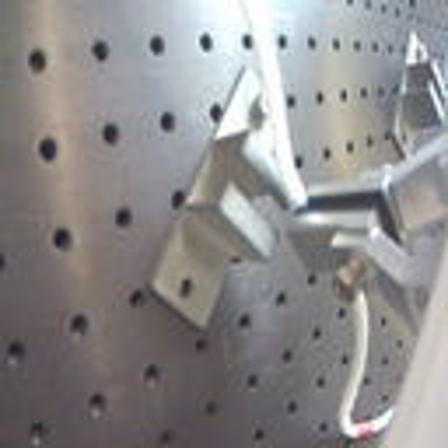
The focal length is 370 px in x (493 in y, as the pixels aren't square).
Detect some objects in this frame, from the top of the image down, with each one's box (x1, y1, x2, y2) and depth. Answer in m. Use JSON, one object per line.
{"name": "metal bracket", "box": [392, 32, 448, 158], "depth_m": 0.249}
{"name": "metal bracket", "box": [150, 70, 287, 329], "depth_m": 0.143}

